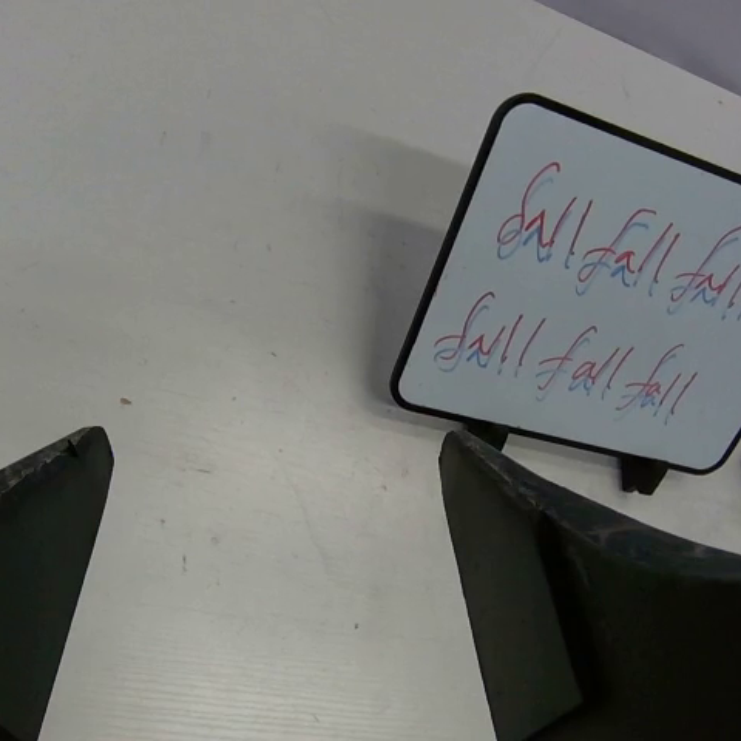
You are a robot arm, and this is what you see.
Q1. For the whiteboard at pixel (609, 309), what's the left/right correction for the gripper? Measure in cm. Round it.
A1. 22 right

Q2. Give me the range from the camera to the whiteboard at pixel (609, 309). Measure in cm. Round it. Digits only.
A2. 41

